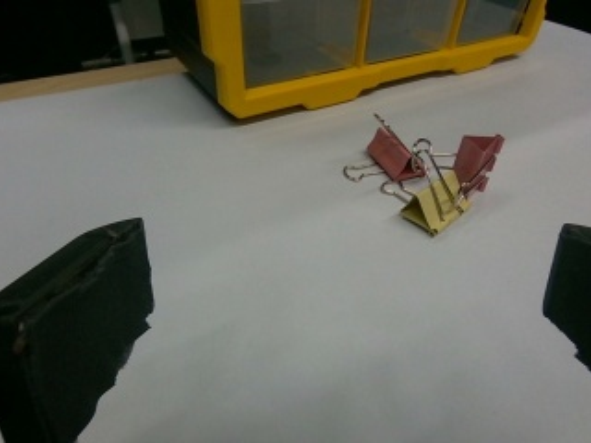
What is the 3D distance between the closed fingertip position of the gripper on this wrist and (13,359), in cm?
7.8

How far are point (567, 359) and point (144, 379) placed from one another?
191 mm

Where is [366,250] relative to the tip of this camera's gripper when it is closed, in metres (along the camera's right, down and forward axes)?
(0.028, 0.009, 0.119)

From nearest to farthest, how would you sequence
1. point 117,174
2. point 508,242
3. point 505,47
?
point 508,242, point 117,174, point 505,47

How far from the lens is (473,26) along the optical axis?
418mm

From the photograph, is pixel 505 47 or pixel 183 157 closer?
pixel 183 157

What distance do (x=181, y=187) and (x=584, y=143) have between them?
0.331m

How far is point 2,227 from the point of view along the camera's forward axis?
0.237 metres

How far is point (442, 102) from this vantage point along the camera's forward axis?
37.9 centimetres

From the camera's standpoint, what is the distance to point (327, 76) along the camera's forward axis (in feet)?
1.159

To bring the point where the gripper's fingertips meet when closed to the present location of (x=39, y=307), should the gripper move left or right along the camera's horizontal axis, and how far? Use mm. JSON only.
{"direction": "left", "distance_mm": 51}

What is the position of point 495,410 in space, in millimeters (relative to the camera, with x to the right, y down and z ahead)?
(84, 79, 163)

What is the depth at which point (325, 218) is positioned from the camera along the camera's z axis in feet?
0.823

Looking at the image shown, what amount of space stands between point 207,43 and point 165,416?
0.240 meters

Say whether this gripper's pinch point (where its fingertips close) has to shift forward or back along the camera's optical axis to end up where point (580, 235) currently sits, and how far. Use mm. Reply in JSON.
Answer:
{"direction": "back", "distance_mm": 36}

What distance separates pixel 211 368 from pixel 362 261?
0.324 feet

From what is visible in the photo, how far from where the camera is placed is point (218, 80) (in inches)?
12.13

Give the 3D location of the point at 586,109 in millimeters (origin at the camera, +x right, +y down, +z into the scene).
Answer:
(284, -109, 378)

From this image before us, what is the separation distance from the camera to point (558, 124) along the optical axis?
13.99 inches

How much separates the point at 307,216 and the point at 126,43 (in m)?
1.609

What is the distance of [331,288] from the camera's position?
21.0 cm

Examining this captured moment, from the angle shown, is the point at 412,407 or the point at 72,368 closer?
the point at 72,368

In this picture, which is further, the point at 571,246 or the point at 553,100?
the point at 553,100

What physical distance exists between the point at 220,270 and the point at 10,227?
0.423ft

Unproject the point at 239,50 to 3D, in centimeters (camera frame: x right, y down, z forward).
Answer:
(-4.1, -12.4, 29.3)

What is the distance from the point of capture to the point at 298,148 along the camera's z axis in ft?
1.020

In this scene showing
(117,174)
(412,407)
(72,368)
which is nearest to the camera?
(72,368)
